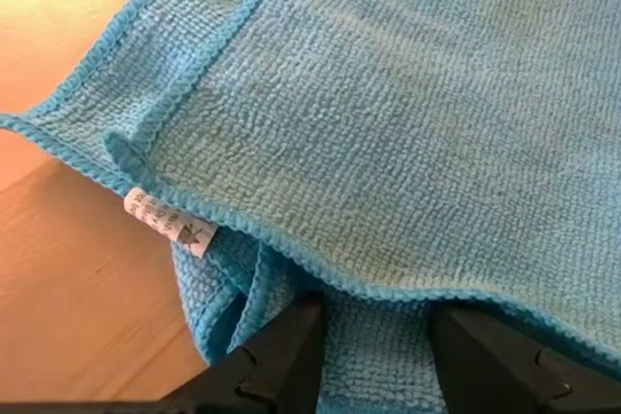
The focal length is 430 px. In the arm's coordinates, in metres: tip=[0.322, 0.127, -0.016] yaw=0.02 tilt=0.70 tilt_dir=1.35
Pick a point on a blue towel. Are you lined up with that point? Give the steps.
Blue towel: at (433, 147)
Where the gripper would land if it went straight down: (382, 314)
Error right in the picture ~ 0.016 m
Error up in the picture ~ 0.048 m
Picture right, in the arm's axes = (cos(yaw), sin(yaw)) = (cos(0.02), sin(0.02)) = (1.000, 0.020)
Picture up, in the arm's axes = (-sin(yaw), cos(yaw)) = (-0.020, 1.000)
Move = error right * picture right + error up * picture up = 0.016 * (1.000, 0.020) + 0.048 * (-0.020, 1.000) = (0.015, 0.048) m
Target = tip + move = (0.322, 0.127) + (0.015, 0.048) = (0.337, 0.175) m
Length of the move = sqrt(0.015**2 + 0.048**2) = 0.050 m
Lined up (within 0.02 m)? 0.050 >= 0.02, so no
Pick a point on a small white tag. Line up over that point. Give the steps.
Small white tag: at (183, 227)
Where the gripper would land if it went straight down: (382, 314)
Error right in the picture ~ -0.051 m
Error up in the picture ~ 0.020 m
Picture right, in the arm's axes = (cos(yaw), sin(yaw)) = (cos(0.02), sin(0.02)) = (1.000, 0.020)
Picture up, in the arm's axes = (-sin(yaw), cos(yaw)) = (-0.020, 1.000)
Move = error right * picture right + error up * picture up = -0.051 * (1.000, 0.020) + 0.020 * (-0.020, 1.000) = (-0.051, 0.019) m
Target = tip + move = (0.322, 0.127) + (-0.051, 0.019) = (0.271, 0.146) m
Length of the move = sqrt((-0.051)**2 + 0.019**2) = 0.054 m
Already lined up (within 0.02 m)? 0.054 >= 0.02, so no
